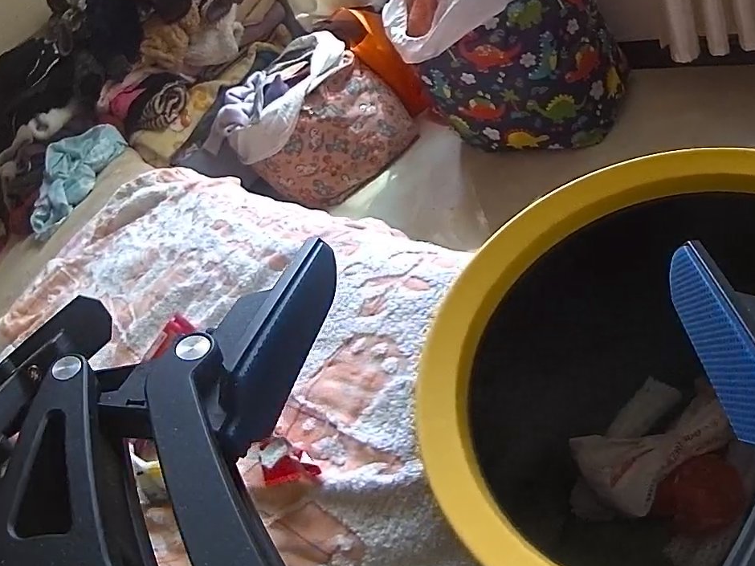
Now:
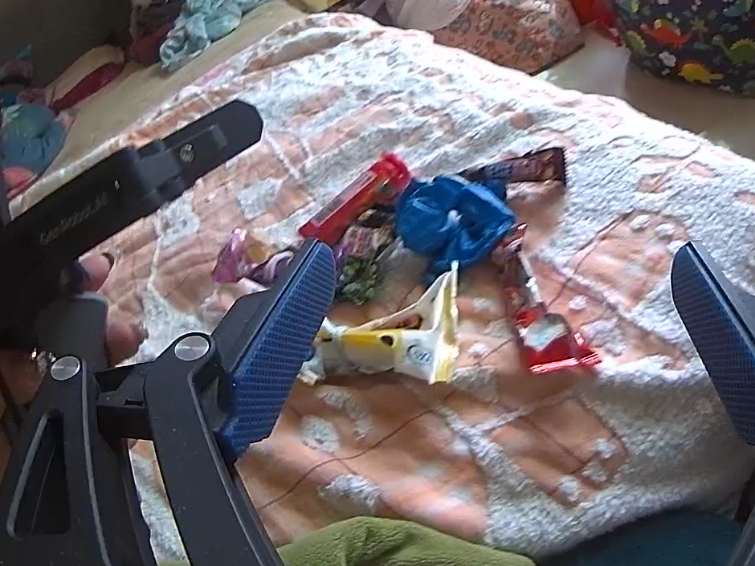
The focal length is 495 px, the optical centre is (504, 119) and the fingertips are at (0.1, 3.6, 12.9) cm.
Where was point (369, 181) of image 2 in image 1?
[162, 341]
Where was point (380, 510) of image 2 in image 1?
out of view
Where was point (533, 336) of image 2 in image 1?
[266, 457]
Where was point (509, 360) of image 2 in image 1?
[258, 476]
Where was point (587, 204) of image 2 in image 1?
[319, 334]
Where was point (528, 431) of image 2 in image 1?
[282, 531]
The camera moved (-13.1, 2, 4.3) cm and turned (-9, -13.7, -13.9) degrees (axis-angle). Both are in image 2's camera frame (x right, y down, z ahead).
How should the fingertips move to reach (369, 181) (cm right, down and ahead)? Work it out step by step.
Same point in image 1: (162, 341)
Lens distortion: too large to triangulate
Depth by eye ≈ 33.5 cm
Right of the camera ≈ -9.4 cm
Down from the camera ≈ 4.4 cm
Offset = (right, down, depth) - fingertips = (-9.4, 4.4, 33.5) - (0.1, 3.6, 12.9) = (-9.5, 0.8, 20.6) cm
Between the fingers? no
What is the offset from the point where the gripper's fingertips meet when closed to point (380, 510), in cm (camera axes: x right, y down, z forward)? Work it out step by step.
Same point in image 1: out of view, so can't triangulate
Depth by eye ≈ 16.1 cm
Right of the camera ≈ -5.5 cm
Down from the camera ≈ 17.2 cm
Offset = (right, down, depth) - fingertips = (-5.5, 17.2, 16.1) - (0.1, 3.6, 12.9) = (-5.6, 13.6, 3.2) cm
Between the fingers? no
